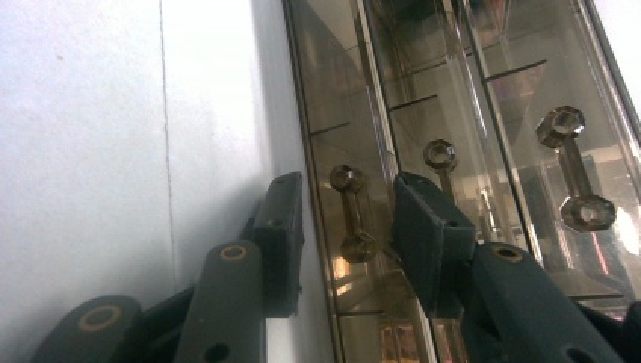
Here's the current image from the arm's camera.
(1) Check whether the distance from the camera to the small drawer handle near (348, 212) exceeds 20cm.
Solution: No
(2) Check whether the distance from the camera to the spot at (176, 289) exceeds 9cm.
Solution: No
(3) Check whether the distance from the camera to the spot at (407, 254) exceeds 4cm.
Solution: Yes
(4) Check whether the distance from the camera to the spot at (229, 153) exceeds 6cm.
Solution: Yes
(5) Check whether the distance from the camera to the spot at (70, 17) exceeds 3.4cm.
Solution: Yes
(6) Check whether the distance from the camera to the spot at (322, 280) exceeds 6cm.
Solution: Yes
